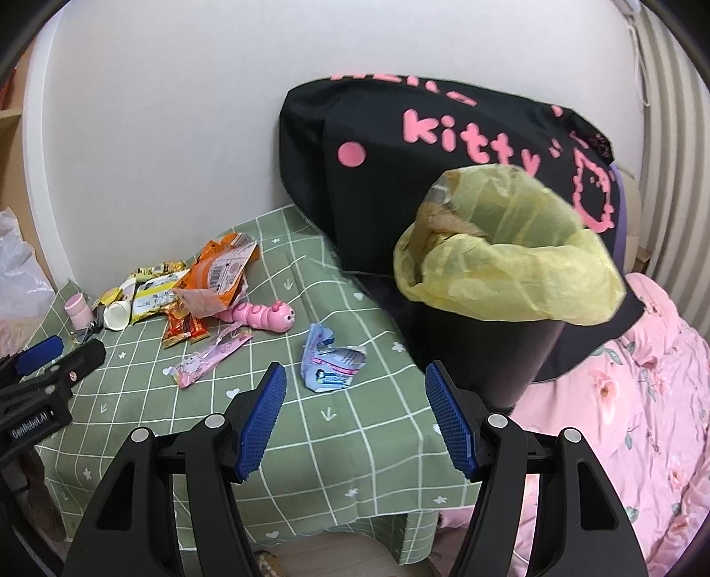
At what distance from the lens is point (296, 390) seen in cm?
26.5

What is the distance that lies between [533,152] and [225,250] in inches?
22.39

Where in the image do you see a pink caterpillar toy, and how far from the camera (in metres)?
(266, 313), 0.328 metres

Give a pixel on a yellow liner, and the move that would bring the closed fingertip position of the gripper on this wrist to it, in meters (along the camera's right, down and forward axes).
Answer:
(510, 271), offset (0.121, -0.057, 0.061)

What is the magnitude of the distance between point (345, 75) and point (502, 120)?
0.970 ft

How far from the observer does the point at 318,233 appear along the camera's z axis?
42.9 cm

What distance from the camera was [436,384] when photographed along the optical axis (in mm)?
103

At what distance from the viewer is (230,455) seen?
6.3cm

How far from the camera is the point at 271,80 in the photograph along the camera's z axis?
0.336 meters

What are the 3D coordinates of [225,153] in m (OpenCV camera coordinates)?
(-0.221, -0.246, 0.383)

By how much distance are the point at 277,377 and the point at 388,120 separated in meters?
0.390

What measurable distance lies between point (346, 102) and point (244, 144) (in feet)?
0.603

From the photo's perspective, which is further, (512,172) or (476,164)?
(476,164)

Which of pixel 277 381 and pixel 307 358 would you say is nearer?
pixel 277 381

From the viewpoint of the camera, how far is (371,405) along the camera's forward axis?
0.248 m

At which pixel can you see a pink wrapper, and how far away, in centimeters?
[213, 355], 28.5 centimeters

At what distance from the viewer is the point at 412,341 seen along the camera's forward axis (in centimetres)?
40.5

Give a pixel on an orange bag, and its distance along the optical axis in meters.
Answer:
[222,275], 0.321 meters

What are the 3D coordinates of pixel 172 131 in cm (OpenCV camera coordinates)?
(-30.9, -28.3, 32.3)

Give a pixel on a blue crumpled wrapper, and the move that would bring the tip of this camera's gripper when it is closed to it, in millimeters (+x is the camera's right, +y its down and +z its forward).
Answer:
(331, 362), offset (-26, 30, 150)

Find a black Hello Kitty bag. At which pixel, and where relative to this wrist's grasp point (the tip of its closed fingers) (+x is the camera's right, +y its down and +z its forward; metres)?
(422,147), offset (0.098, -0.258, 0.222)

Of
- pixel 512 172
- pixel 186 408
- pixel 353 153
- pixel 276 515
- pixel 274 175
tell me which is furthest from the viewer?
pixel 274 175

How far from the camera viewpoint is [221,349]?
29.7 cm
